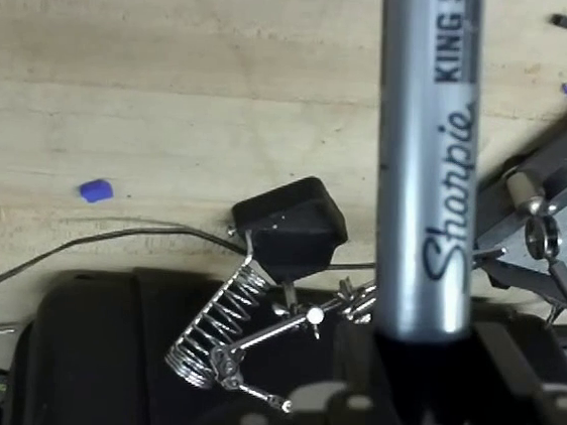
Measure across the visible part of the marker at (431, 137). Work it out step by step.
True span ≈ 2.0 cm
Edges: (379, 135), (477, 139)
Span in pixels = √((477 − 379)² + (139 − 135)²) = 98 px
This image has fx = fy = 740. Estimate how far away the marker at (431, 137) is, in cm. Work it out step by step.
Distance from the camera = focal length × true span ÷ span in pixels = 740 × 2.0 ÷ 98 = 15.1 cm
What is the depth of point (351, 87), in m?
0.36
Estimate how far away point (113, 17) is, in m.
0.30
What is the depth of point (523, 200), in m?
0.42
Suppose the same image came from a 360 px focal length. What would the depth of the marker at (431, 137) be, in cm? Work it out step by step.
Distance from the camera = focal length × true span ÷ span in pixels = 360 × 2.0 ÷ 98 = 7.3 cm
